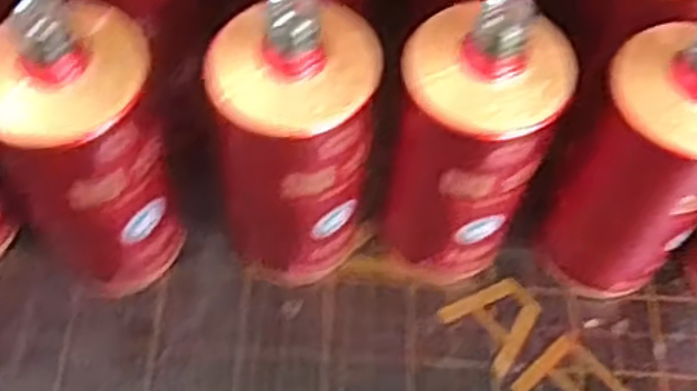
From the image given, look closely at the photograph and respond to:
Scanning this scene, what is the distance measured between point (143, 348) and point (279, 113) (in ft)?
0.658

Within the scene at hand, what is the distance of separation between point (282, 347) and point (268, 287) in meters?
0.038

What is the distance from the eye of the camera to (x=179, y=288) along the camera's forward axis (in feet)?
1.809

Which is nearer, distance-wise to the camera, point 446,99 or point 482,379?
point 446,99

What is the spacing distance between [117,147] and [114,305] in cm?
14.7

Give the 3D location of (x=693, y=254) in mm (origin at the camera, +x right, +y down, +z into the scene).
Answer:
(221, 38, 565)

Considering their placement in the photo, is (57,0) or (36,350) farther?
(36,350)

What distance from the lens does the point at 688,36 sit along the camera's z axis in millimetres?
427

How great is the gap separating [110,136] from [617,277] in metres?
0.323

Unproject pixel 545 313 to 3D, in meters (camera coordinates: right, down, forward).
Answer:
(0.125, 0.075, 0.562)

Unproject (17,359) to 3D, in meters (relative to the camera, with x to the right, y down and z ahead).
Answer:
(-0.197, 0.097, 0.529)

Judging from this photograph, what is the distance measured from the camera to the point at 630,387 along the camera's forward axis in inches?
21.29

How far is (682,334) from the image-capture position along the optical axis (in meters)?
0.563

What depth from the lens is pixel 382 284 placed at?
1.820ft

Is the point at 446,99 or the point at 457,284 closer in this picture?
the point at 446,99

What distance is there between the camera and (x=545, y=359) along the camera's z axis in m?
0.548

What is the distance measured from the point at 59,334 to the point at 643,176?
0.376m

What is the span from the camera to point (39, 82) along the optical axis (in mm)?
407

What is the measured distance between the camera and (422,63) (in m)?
0.431

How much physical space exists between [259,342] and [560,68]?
24.4 cm

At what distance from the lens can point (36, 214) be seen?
0.537 metres
